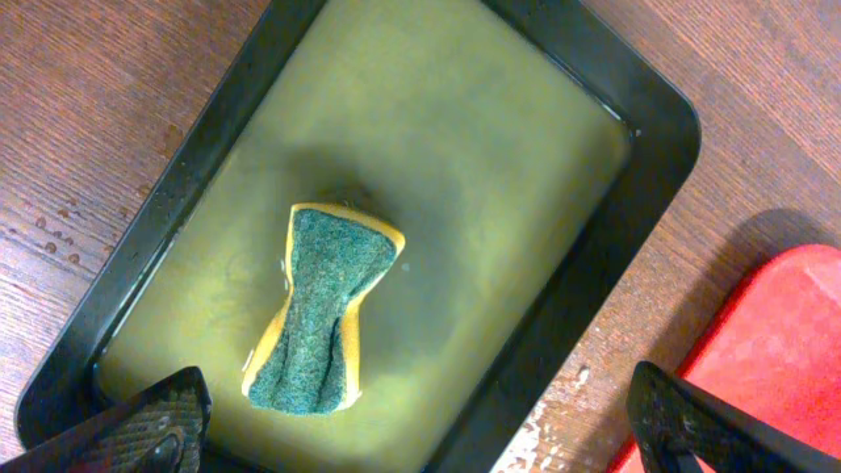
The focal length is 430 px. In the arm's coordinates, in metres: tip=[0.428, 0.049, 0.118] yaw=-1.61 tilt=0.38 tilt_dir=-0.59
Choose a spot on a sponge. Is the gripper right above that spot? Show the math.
Sponge: at (343, 245)
Going straight down, the gripper lands at: (374, 284)
Error right in the image ~ -0.013 m
Error up in the image ~ 0.020 m
Image right, in the arm's axes = (cos(yaw), sin(yaw)) = (cos(-1.61), sin(-1.61)) = (-0.039, -0.999)
Image up, in the arm's axes = (-sin(yaw), cos(yaw)) = (0.999, -0.039)
Move = error right * image right + error up * image up = -0.013 * (-0.039, -0.999) + 0.020 * (0.999, -0.039) = (0.020, 0.012) m
New position = tip + move = (0.428, 0.049) + (0.020, 0.012) = (0.448, 0.061) m
Distance to move = sqrt(0.020**2 + 0.012**2) = 0.023 m
Lined up (within 0.02 m)? 0.023 >= 0.02, so no
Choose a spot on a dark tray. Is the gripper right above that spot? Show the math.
Dark tray: at (588, 51)
Going straight down, the gripper lands at: (374, 284)
Error right in the image ~ 0.104 m
Error up in the image ~ 0.109 m
Image right, in the arm's axes = (cos(yaw), sin(yaw)) = (cos(-1.61), sin(-1.61)) = (-0.039, -0.999)
Image up, in the arm's axes = (-sin(yaw), cos(yaw)) = (0.999, -0.039)
Move = error right * image right + error up * image up = 0.104 * (-0.039, -0.999) + 0.109 * (0.999, -0.039) = (0.105, -0.108) m
New position = tip + move = (0.428, 0.049) + (0.105, -0.108) = (0.533, -0.059) m
Distance to move = sqrt(0.105**2 + (-0.108)**2) = 0.151 m
Lined up (within 0.02 m)? 0.151 >= 0.02, so no
